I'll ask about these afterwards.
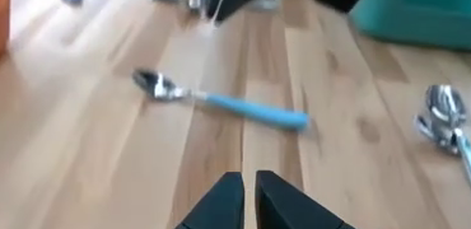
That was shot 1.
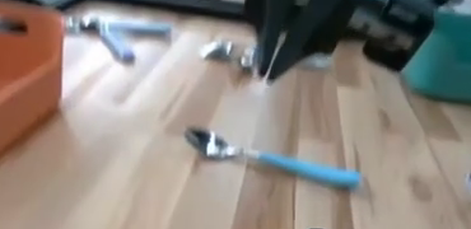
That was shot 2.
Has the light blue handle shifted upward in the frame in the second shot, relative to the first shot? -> no
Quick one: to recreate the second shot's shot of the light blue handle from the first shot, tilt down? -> no
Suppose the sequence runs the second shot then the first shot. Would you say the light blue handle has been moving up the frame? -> yes
